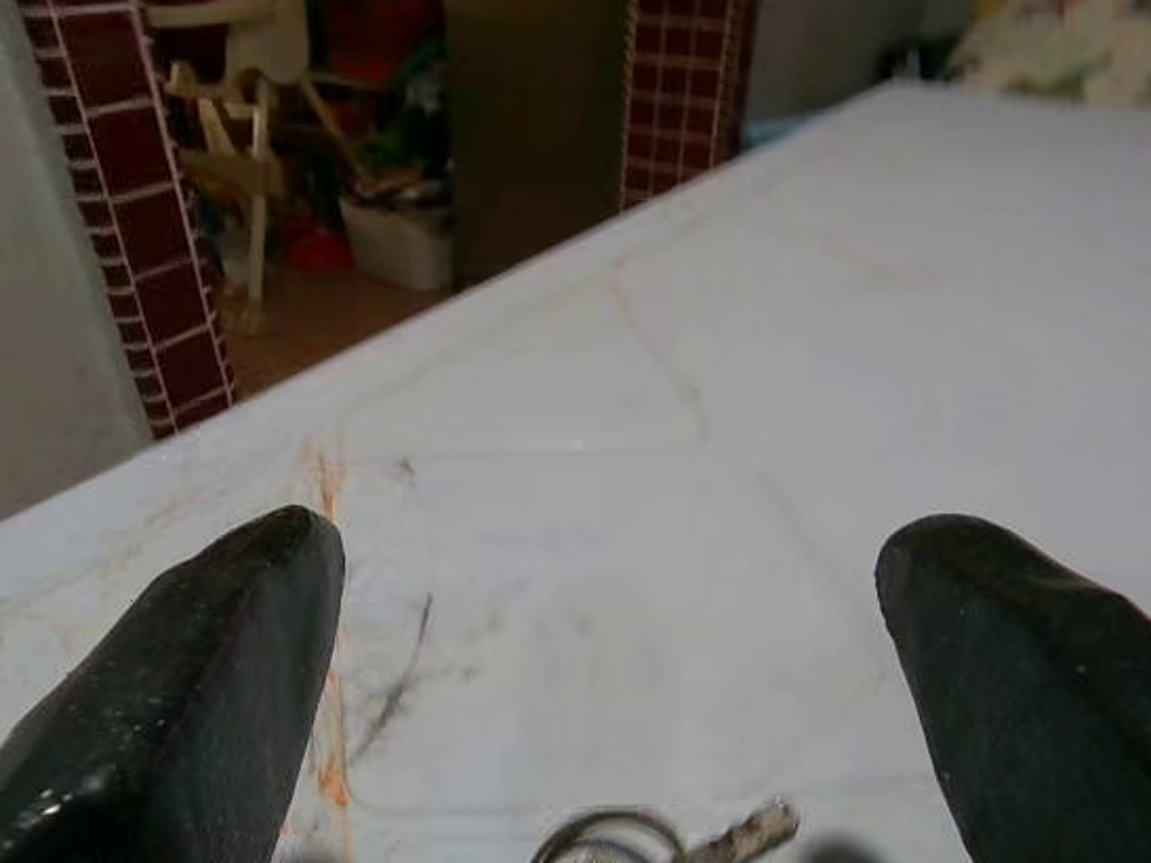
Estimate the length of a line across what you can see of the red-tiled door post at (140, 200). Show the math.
Real span ≈ 7.0 cm
Opposite edges: (82, 218), (187, 187)
Apparent span = √((187 − 82)² + (218 − 187)²) = 109 px
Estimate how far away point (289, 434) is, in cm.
24.4
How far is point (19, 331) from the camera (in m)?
0.537
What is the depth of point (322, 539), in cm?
9.6
